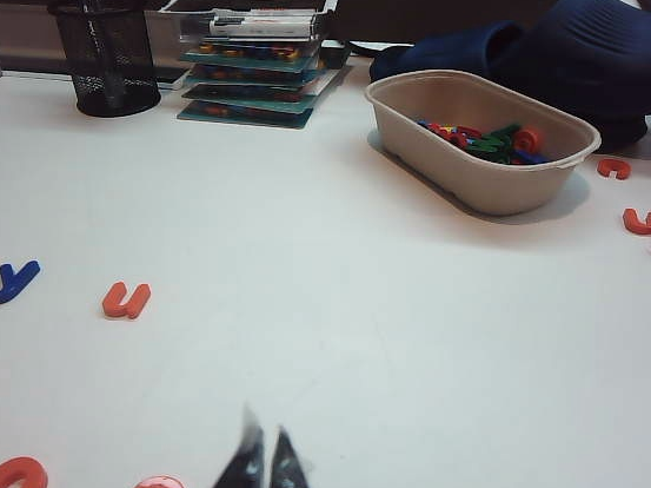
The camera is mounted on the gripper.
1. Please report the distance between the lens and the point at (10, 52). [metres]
Around 0.715 m.
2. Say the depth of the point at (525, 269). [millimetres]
Around 340 mm.
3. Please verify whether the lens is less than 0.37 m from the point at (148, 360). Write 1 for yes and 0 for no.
1
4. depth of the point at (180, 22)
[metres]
Around 0.547 m.
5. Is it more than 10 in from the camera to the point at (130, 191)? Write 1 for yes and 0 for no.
1
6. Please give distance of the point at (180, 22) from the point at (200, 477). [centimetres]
Around 46.6 cm.
